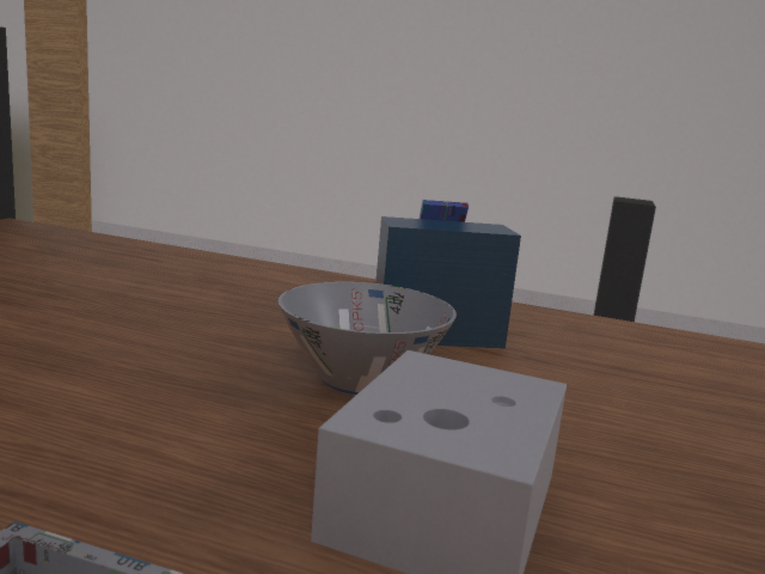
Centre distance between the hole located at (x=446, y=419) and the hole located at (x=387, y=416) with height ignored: 1.2 inches
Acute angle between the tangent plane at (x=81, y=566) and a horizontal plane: 89°
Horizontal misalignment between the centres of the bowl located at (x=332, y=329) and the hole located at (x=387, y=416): 7.4 inches
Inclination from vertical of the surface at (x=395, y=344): 26°
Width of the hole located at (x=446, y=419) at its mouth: 0.9 inches
